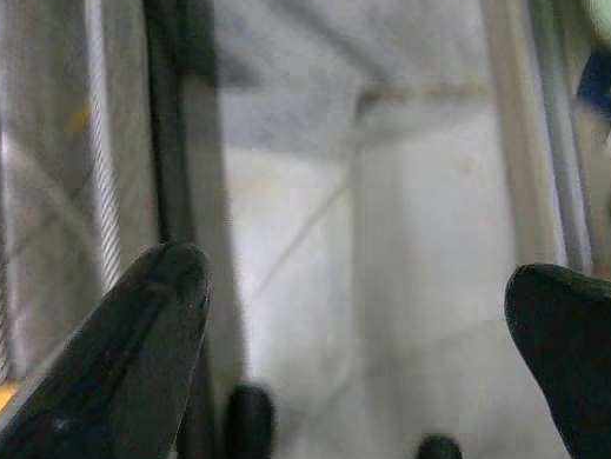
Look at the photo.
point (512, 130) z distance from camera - 0.679 metres
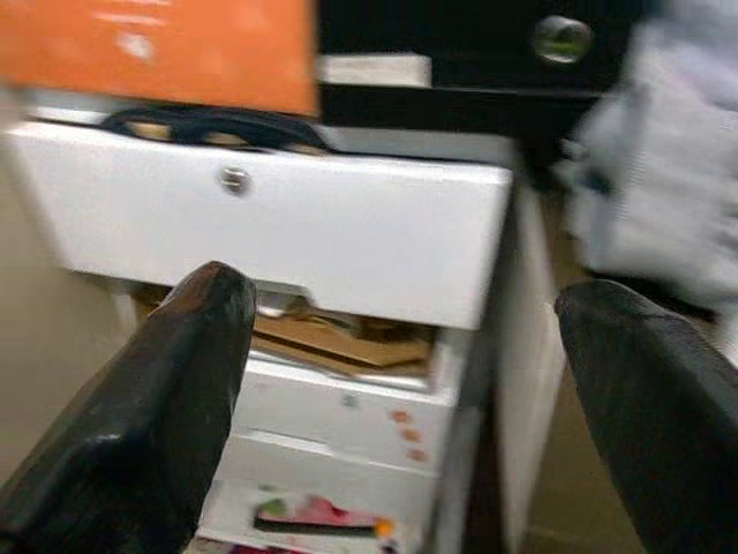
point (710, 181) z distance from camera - 0.211 metres
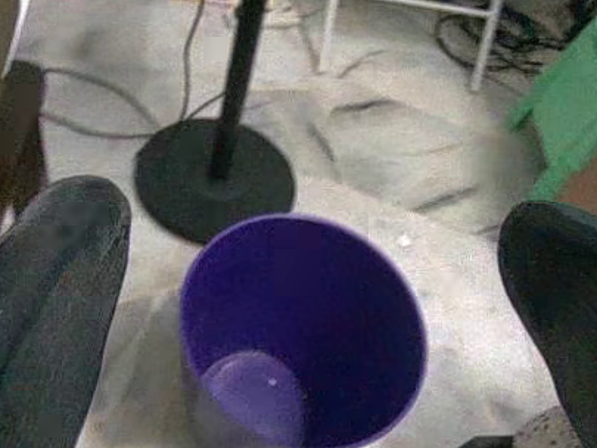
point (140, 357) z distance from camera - 0.890 metres
